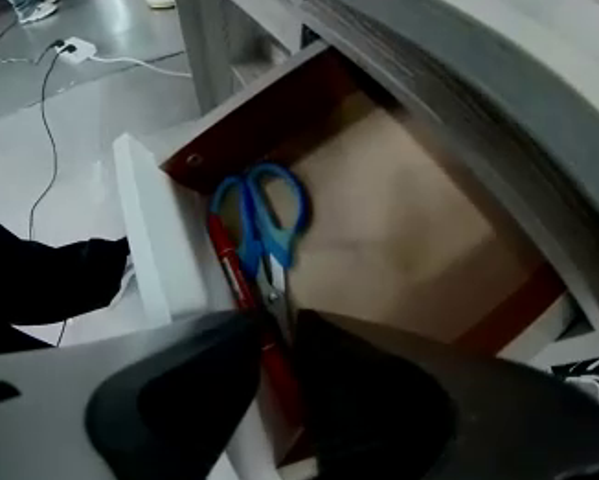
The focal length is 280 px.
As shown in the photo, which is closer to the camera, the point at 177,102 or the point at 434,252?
the point at 434,252

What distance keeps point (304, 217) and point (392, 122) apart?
0.091 m

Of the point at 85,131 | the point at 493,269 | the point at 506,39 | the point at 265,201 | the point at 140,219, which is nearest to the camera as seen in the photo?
the point at 506,39

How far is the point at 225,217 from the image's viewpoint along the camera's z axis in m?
0.199

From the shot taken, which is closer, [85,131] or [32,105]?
[32,105]

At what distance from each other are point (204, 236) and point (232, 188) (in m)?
0.042

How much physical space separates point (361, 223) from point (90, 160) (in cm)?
106.1

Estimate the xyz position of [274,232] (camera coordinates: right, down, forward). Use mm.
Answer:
(-16, -5, 182)

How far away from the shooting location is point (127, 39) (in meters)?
0.736

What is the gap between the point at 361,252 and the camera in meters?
0.176

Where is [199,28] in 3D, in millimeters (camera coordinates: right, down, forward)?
(-267, -556, 568)

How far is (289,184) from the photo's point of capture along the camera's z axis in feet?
0.613

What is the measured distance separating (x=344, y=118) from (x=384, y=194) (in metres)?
0.065

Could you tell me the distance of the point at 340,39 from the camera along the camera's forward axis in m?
0.109

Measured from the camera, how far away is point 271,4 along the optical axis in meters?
0.151

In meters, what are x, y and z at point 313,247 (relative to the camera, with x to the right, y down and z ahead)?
(0.009, 0.005, 0.184)

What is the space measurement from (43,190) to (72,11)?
111.3 cm

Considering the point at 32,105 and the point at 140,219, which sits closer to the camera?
the point at 140,219

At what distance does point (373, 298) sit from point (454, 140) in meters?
0.110

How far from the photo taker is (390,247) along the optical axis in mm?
171

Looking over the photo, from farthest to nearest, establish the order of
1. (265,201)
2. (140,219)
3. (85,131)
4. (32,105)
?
(85,131)
(32,105)
(265,201)
(140,219)

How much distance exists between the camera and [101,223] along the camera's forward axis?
74.6 cm

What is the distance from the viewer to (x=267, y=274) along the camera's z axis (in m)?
0.183
